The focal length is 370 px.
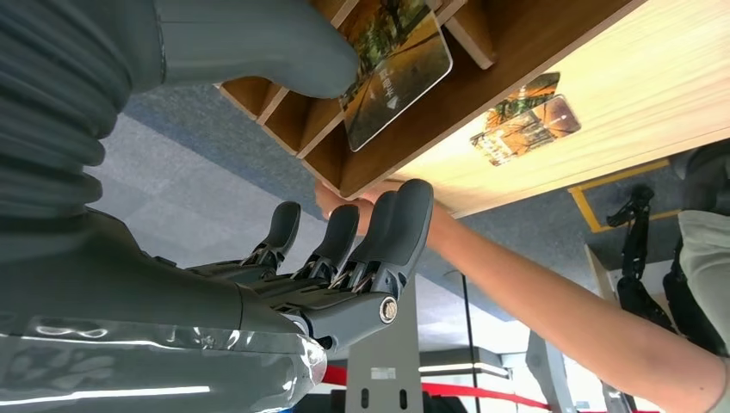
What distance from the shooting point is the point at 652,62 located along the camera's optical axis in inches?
10.62

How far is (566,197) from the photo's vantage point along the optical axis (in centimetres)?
185.9

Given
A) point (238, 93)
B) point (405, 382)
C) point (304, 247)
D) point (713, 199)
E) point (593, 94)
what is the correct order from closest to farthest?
1. point (238, 93)
2. point (593, 94)
3. point (713, 199)
4. point (405, 382)
5. point (304, 247)

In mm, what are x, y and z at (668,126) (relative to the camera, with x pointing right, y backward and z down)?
(271, -327, -76)

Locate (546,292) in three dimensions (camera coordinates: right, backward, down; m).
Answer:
(0.195, -0.393, 0.087)

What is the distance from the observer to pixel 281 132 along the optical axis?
182 mm

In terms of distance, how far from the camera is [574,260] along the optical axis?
2527mm

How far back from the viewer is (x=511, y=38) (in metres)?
0.129

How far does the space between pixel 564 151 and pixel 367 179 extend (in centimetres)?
27.0

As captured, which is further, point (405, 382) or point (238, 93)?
point (405, 382)

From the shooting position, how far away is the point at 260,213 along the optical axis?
1.987 metres

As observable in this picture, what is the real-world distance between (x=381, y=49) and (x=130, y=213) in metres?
2.252

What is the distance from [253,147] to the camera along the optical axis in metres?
1.527

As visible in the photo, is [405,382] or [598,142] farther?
[405,382]

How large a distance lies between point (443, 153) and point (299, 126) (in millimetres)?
208

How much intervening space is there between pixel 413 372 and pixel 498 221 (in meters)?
1.303

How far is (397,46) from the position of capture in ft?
0.431

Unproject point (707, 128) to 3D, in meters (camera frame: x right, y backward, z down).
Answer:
(0.307, -0.328, -0.074)

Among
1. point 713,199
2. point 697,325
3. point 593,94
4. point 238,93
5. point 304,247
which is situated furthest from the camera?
point 304,247

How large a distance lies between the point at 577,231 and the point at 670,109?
6.949ft

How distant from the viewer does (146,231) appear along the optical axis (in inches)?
85.82

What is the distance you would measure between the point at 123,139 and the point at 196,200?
0.484 metres

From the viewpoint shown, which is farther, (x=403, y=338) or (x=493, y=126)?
(x=403, y=338)
